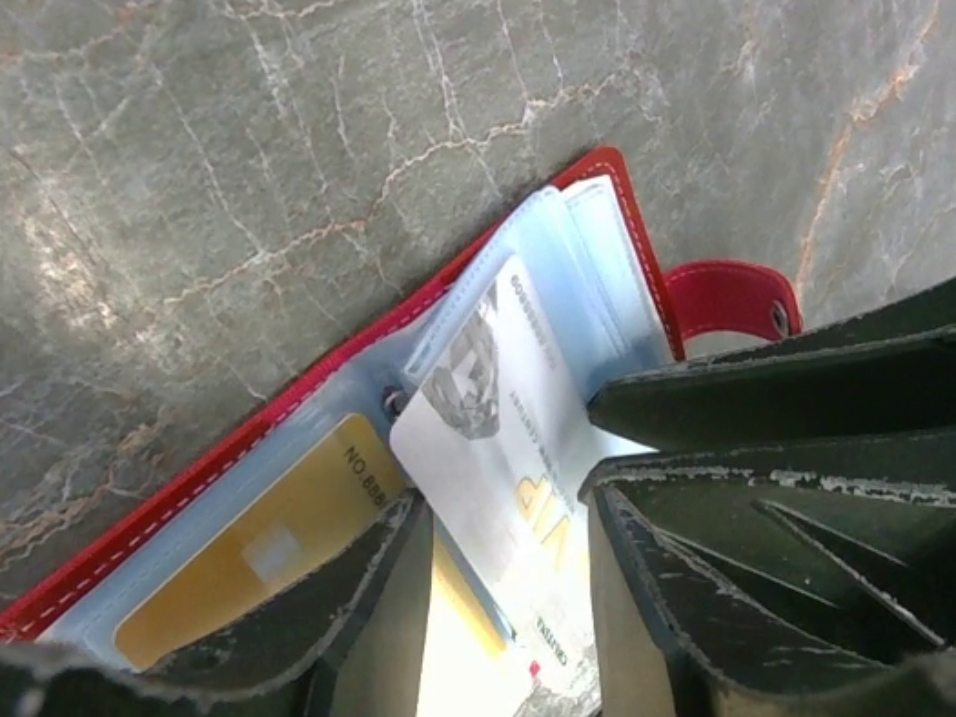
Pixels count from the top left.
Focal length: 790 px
(1) Along the viewing direction, how far away is the gold credit card seen at column 306, row 517? I need it in meters.
Solution: 0.141 metres
(2) Does the gold credit card seen at column 306, row 517 sit on the left-hand side of the gripper in this picture?
Solution: yes
